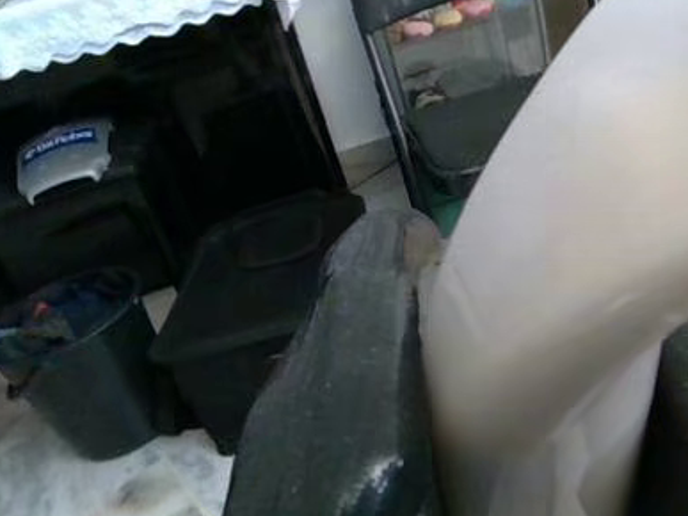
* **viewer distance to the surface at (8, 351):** 1.24 m
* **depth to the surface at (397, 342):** 0.06 m
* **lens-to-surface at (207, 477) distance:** 1.20 m
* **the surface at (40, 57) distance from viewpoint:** 1.29 m
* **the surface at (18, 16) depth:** 1.27 m
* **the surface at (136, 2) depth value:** 1.26 m
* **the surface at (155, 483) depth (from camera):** 1.23 m
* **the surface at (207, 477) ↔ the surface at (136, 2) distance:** 0.81 m
